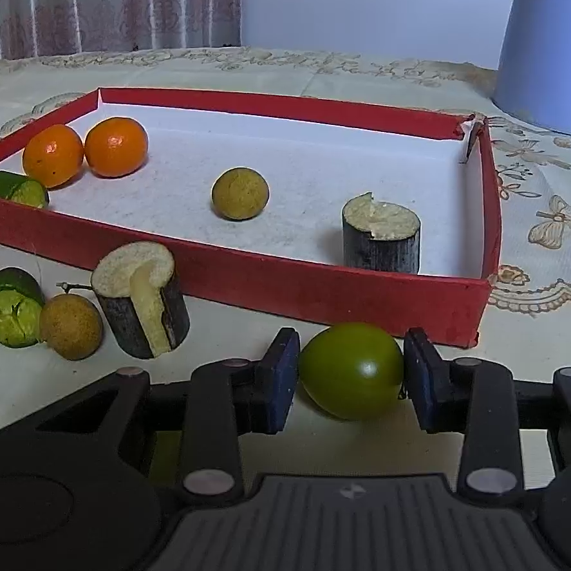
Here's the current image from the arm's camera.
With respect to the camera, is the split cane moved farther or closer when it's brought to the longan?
farther

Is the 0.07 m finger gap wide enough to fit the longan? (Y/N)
Y

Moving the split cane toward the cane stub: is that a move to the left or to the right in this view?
right

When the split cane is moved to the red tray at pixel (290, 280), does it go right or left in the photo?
right

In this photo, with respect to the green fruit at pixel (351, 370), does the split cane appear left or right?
left

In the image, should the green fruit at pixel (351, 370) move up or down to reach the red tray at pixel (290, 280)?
up

